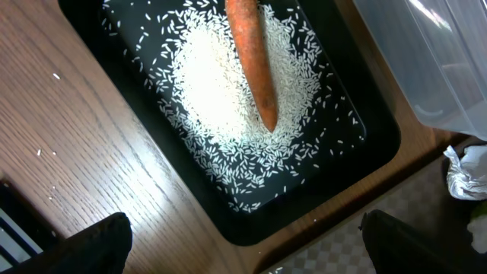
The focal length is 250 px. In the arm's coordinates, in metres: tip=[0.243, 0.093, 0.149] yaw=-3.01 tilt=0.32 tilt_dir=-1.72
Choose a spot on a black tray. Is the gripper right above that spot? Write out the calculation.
Black tray: at (244, 228)
Going straight down, the gripper lands at: (230, 148)
Gap right in the image ≈ 0.015 m
Gap up in the image ≈ -0.081 m
Image right, in the arm's axes = (cos(yaw), sin(yaw)) = (cos(-3.01), sin(-3.01)) = (-0.991, -0.131)
Image up, in the arm's axes = (-sin(yaw), cos(yaw)) = (0.131, -0.991)
Move = gap right × image right + gap up × image up = 0.015 × (-0.991, -0.131) + (-0.081) × (0.131, -0.991) = (-0.025, 0.078) m
Target = tip + move = (0.243, 0.093) + (-0.025, 0.078) = (0.218, 0.171) m
Distance to move = √((-0.025)² + 0.078²) = 0.082 m
Lined up (within 0.02 m)? 0.082 ≥ 0.02, so no
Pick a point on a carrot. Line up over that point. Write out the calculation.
Carrot: at (251, 35)
Going straight down, the gripper lands at: (230, 148)
Gap right in the image ≈ 0.018 m
Gap up in the image ≈ 0.103 m
Image right, in the arm's axes = (cos(yaw), sin(yaw)) = (cos(-3.01), sin(-3.01)) = (-0.991, -0.131)
Image up, in the arm's axes = (-sin(yaw), cos(yaw)) = (0.131, -0.991)
Move = gap right × image right + gap up × image up = 0.018 × (-0.991, -0.131) + 0.103 × (0.131, -0.991) = (-0.004, -0.104) m
Target = tip + move = (0.243, 0.093) + (-0.004, -0.104) = (0.239, -0.011) m
Distance to move = √((-0.004)² + (-0.104)²) = 0.104 m
Already lined up (within 0.02 m)? 0.104 ≥ 0.02, so no
